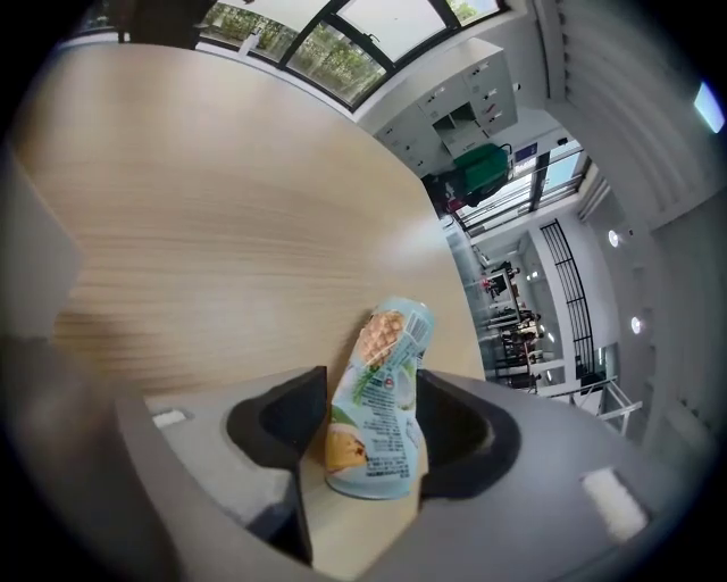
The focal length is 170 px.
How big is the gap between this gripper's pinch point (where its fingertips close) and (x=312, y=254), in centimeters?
9.5

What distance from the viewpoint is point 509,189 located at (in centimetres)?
294.7

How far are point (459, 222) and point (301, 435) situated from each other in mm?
4958

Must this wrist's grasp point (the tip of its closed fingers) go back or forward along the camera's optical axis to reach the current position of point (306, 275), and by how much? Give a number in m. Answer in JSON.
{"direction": "forward", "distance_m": 0.022}

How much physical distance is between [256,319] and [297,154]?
7.35 inches

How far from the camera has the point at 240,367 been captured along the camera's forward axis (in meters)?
0.077

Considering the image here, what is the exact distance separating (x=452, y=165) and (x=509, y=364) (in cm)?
426.8

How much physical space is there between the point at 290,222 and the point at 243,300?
0.075 metres

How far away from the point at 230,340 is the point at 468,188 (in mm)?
2882

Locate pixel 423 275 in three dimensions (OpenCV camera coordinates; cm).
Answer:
(9.1, -1.7, 28.7)

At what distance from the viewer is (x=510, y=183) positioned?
9.045 feet

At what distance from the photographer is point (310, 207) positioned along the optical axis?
0.153 metres

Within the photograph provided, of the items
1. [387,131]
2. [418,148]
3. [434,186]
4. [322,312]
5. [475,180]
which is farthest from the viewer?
[434,186]

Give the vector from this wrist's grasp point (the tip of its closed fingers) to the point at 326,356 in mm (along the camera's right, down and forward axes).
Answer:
(-24, -2, 10)

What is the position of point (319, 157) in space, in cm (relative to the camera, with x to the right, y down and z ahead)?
(-6.6, -16.8, 18.9)

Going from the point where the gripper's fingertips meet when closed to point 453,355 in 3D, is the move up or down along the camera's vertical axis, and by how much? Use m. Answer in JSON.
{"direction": "down", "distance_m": 0.076}

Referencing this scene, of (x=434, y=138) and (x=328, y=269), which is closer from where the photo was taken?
(x=328, y=269)

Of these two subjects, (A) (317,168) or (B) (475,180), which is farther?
(B) (475,180)

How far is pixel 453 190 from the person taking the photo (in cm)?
226.2

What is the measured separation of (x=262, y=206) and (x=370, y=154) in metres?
0.315

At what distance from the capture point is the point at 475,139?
3.795 ft

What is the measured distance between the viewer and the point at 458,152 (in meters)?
1.307

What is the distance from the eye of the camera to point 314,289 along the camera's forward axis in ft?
0.425

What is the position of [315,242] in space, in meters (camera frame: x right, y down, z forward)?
(-0.048, -0.038, 0.144)

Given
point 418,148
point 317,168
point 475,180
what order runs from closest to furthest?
point 317,168
point 418,148
point 475,180

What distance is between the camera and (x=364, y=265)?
0.596 ft

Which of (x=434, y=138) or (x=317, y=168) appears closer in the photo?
(x=317, y=168)
